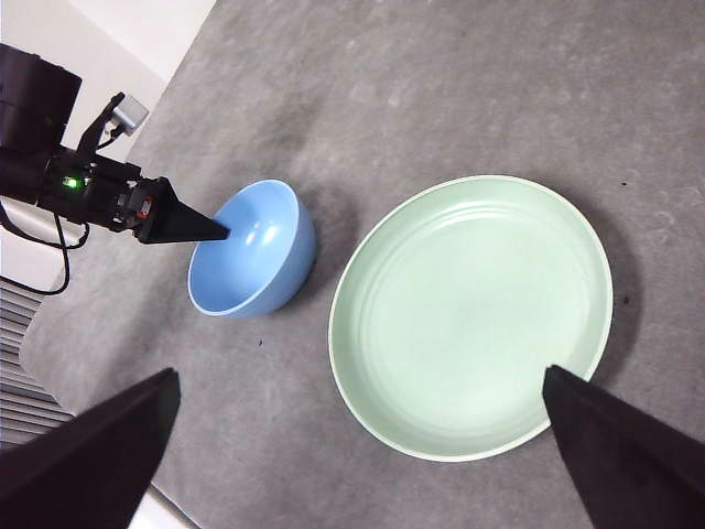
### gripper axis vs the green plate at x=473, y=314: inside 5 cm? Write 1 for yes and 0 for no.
0

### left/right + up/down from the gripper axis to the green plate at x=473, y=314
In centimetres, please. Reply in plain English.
It's 7.6 cm to the right and 8.5 cm down.

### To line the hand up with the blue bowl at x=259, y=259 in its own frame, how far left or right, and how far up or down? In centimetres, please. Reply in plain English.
The sideways and vertical offset from the gripper's axis to the blue bowl at x=259, y=259 is 10.1 cm to the left and 10.1 cm down.

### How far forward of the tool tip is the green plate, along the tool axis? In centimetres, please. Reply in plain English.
20.1 cm from the fingertips.

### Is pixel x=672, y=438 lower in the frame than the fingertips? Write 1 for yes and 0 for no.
1.

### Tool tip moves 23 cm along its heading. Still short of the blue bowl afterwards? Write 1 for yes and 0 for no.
1

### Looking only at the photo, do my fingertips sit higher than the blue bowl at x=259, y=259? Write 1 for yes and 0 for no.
0.

